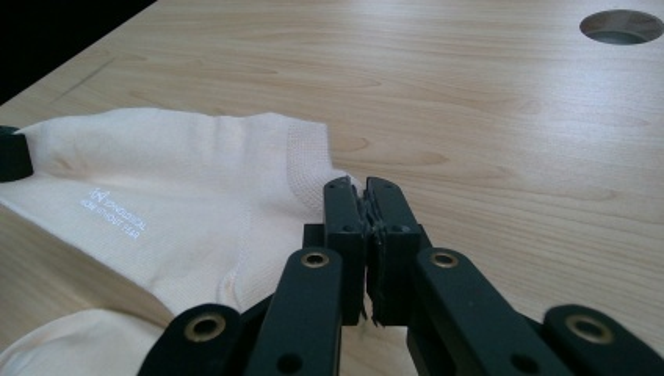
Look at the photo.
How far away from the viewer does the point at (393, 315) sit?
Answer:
3.2 inches
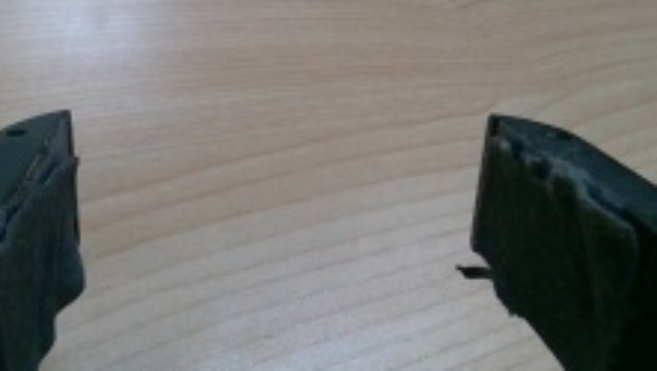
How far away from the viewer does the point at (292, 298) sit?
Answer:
5.9 inches
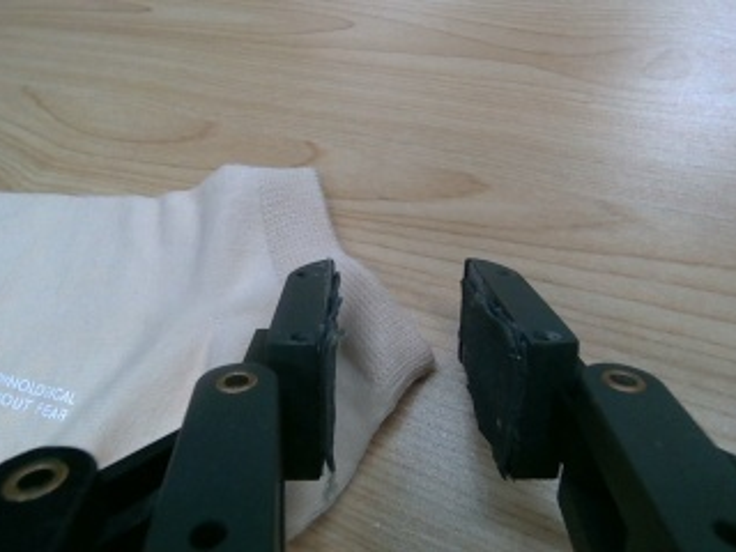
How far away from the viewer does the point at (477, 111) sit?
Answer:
5.8 inches
